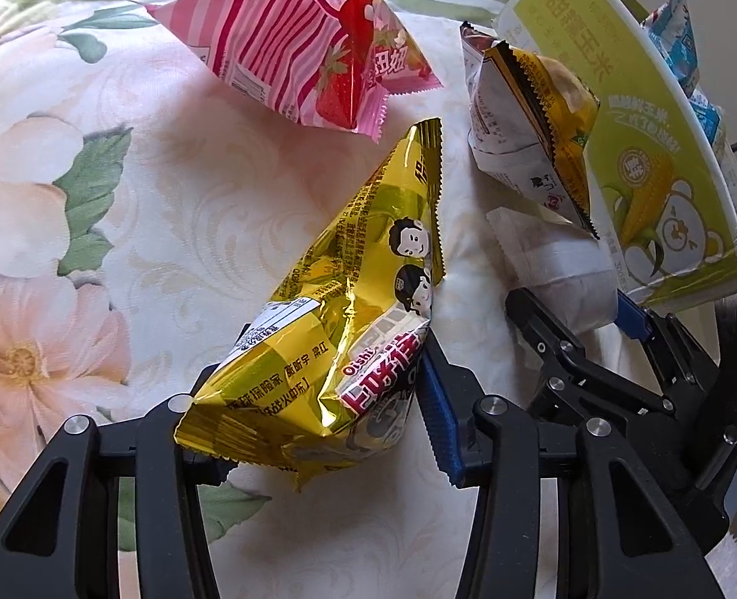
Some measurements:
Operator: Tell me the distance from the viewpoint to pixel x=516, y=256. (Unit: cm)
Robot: roughly 18.1 cm
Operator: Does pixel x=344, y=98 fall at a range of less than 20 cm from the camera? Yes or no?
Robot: yes
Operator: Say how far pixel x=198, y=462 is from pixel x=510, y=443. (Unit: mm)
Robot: roughly 65 mm
